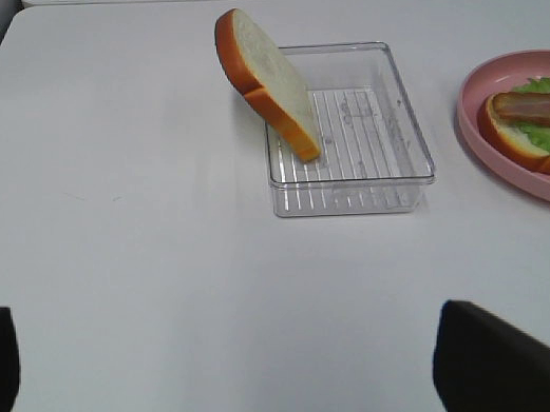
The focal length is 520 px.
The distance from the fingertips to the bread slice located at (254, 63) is 13.7 inches.
